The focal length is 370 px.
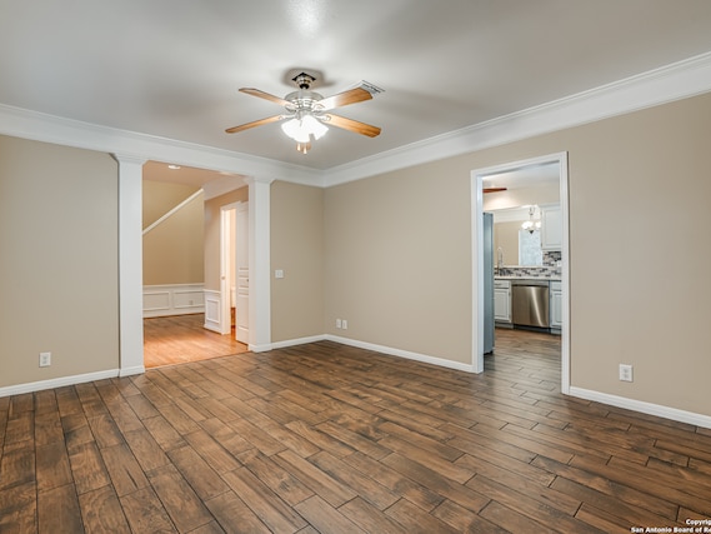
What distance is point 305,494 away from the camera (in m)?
1.98

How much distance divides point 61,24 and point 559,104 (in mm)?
3850

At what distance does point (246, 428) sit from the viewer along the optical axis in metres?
2.77

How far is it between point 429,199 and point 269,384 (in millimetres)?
2834

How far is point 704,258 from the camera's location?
286cm

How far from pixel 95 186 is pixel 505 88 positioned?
4138 millimetres

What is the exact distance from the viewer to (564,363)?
3522 mm

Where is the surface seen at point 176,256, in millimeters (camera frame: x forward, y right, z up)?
(8984, -4467, 250)

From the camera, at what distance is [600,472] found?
2227 millimetres

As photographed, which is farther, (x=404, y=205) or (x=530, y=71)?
(x=404, y=205)

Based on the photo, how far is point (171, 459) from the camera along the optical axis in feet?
7.57

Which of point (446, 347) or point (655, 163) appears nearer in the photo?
point (655, 163)

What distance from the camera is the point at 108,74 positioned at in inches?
107

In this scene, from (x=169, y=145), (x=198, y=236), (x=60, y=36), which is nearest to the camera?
(x=60, y=36)

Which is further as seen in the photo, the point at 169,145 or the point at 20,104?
the point at 169,145

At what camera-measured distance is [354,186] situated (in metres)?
5.50

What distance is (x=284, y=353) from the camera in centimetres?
508

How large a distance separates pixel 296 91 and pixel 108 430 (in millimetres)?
2953

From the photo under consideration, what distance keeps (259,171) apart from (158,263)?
510 centimetres

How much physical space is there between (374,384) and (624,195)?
279 centimetres

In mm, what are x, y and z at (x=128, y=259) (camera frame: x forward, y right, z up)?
(4003, -2547, 84)

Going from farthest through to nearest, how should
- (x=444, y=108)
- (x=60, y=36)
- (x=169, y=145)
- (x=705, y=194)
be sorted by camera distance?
(x=169, y=145) > (x=444, y=108) > (x=705, y=194) > (x=60, y=36)

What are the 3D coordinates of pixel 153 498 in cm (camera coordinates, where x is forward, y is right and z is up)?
(192, -108, -123)
